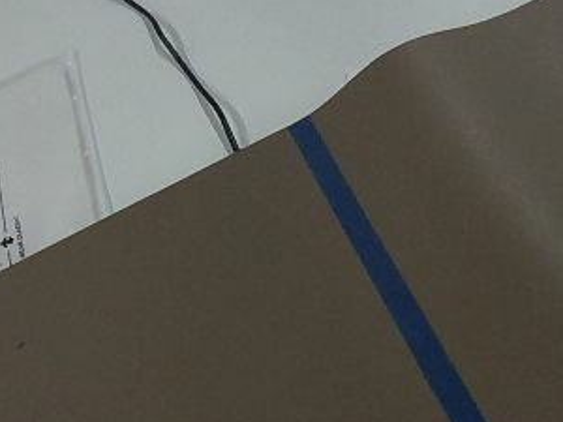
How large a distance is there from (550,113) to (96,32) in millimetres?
369

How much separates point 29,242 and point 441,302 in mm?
295

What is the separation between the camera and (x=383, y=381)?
0.936ft

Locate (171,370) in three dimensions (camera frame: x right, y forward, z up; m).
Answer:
(-0.039, 0.315, -0.057)

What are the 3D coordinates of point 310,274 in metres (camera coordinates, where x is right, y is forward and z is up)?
(0.011, 0.318, -0.023)

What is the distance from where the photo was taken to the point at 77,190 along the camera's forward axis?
526mm

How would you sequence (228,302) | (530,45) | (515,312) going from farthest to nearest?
(530,45), (228,302), (515,312)

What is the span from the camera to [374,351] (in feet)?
0.960

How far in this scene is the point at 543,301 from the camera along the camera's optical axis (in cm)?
28.3

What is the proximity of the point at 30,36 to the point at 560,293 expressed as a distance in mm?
455

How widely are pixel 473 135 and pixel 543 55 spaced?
0.047 metres

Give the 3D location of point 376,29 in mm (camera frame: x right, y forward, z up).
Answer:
(57, 532, 110)

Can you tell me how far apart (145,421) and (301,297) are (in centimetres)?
6.9

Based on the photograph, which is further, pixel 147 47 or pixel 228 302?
pixel 147 47

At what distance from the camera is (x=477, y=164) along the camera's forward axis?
321 millimetres

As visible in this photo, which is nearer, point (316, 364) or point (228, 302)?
point (316, 364)

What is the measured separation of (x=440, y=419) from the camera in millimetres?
272

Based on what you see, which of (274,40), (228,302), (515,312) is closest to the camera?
(515,312)

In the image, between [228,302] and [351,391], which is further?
[228,302]

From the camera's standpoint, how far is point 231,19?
576mm

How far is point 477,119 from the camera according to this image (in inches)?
13.10

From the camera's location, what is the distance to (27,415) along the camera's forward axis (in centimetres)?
32.3

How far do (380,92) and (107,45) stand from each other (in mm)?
294
